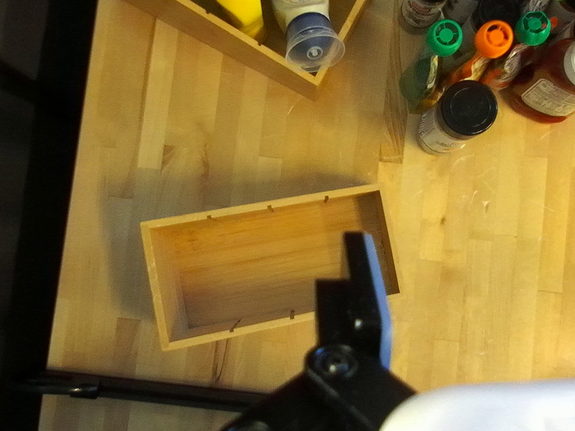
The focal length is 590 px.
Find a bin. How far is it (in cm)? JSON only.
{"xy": [263, 207], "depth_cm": 59.4}
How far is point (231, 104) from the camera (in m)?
0.692
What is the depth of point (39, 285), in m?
0.909
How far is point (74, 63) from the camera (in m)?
0.935
